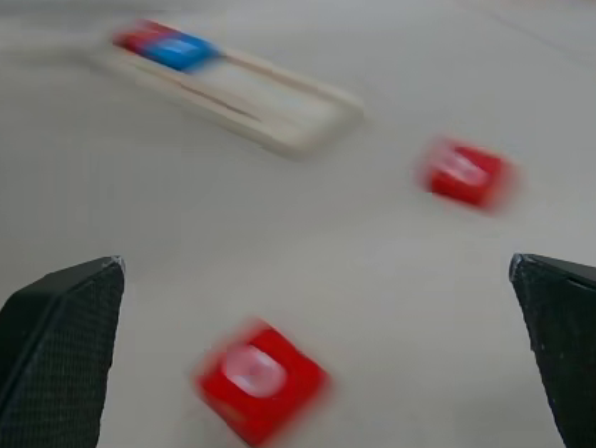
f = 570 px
How far from the camera would you say pixel <251, 303> is? Answer: From the viewpoint of this photo, pixel <251, 303> is 7.6 inches away.
How far from the camera would you say pixel <33, 347> is? Answer: From the viewpoint of this photo, pixel <33, 347> is 2.5 inches away.
How far from the camera would you say pixel <538, 267> is? Answer: From the viewpoint of this photo, pixel <538, 267> is 3.8 inches away.
